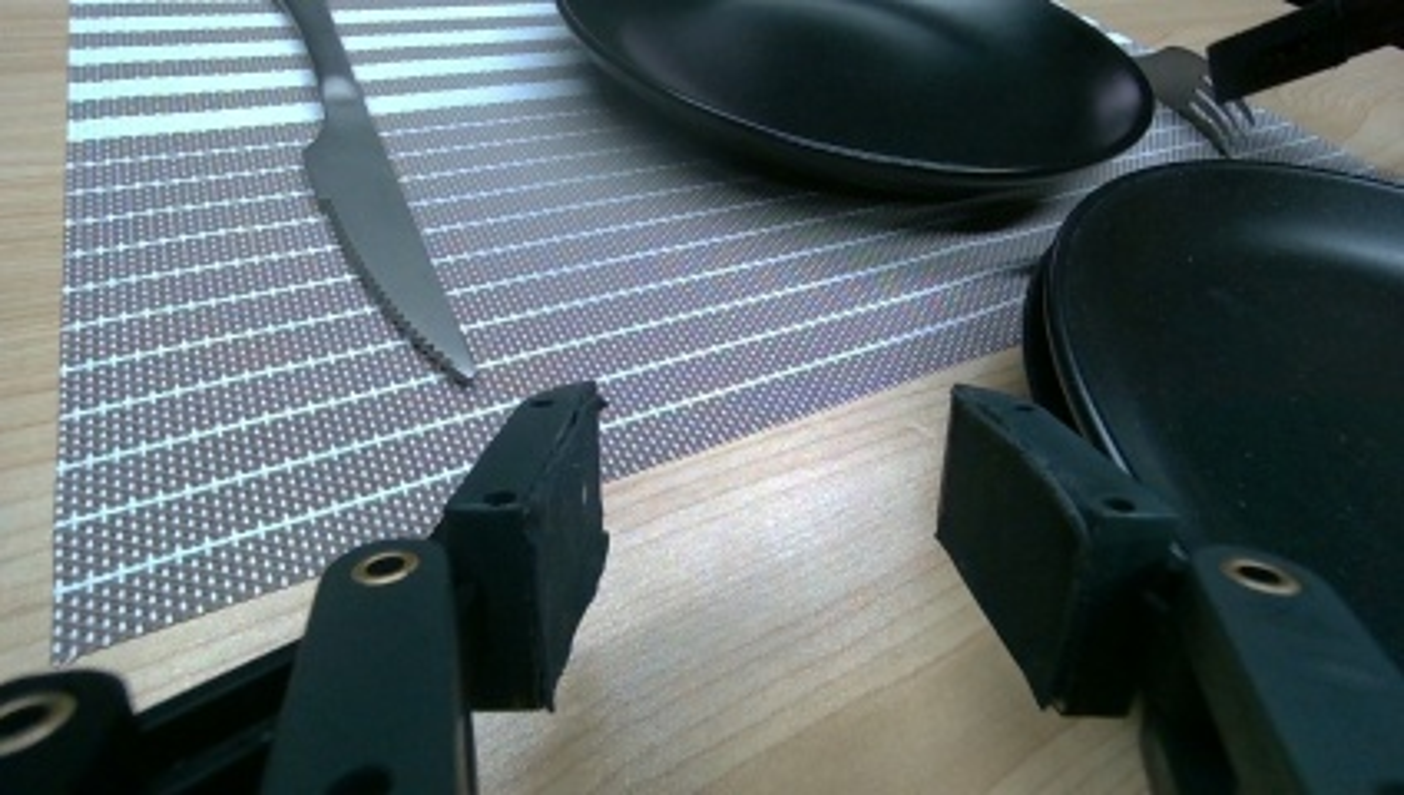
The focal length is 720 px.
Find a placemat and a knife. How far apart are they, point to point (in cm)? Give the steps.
Placemat: pixel (723, 289), depth ≈ 18.3 cm
Knife: pixel (352, 177), depth ≈ 18.9 cm
Offset in the image plane ≈ 10.3 cm
Depth offset = 18.9 − 18.3 = 0.6 cm
Total distance = √(offset in the image plane² + depth offset²) = √(10.3² + 0.6²) = 10.3 cm
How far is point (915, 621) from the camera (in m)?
0.129
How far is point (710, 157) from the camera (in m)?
0.227
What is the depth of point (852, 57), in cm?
27.7
